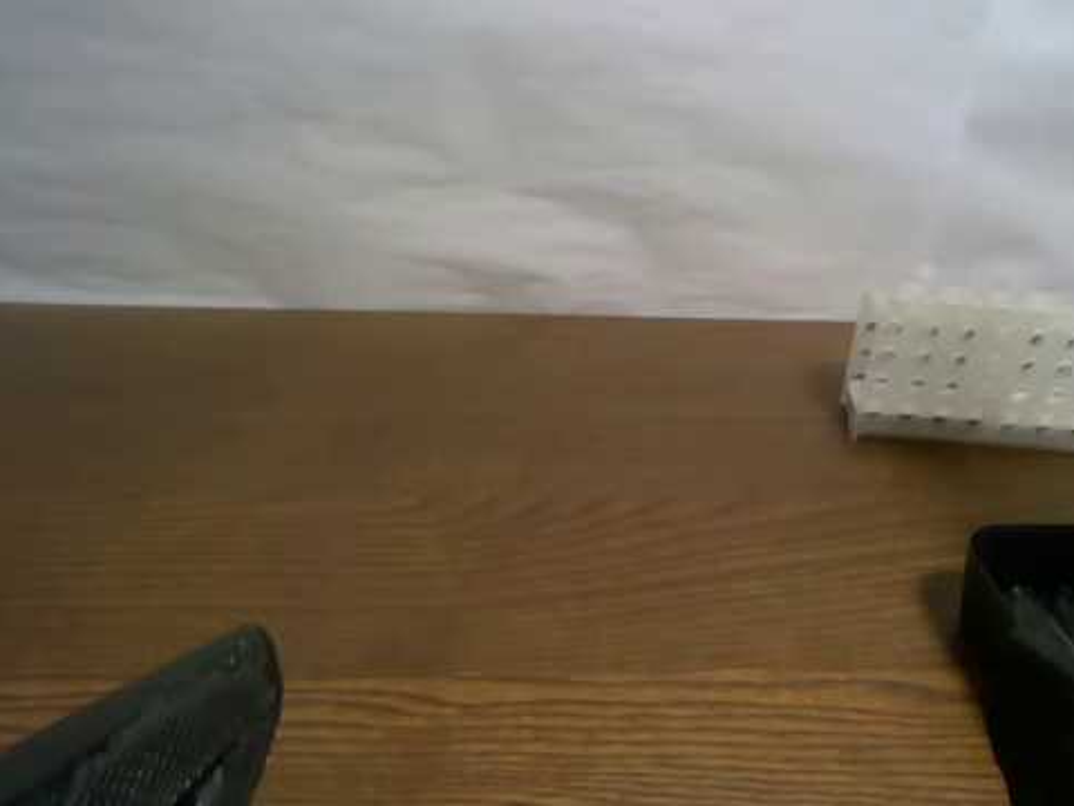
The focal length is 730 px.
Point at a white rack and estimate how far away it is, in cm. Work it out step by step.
Location: (978, 368)
Edge pixels: (992, 442), (1005, 295)
Apparent size = √((1005 - 992)² + (442 - 295)²) = 148 px
Real size ≈ 9.9 cm
Depth = focal length · real size / apparent size = 730 · 9.9 / 148 = 48.8 cm
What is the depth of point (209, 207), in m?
0.585
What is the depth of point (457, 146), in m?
0.566
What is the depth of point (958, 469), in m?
0.454
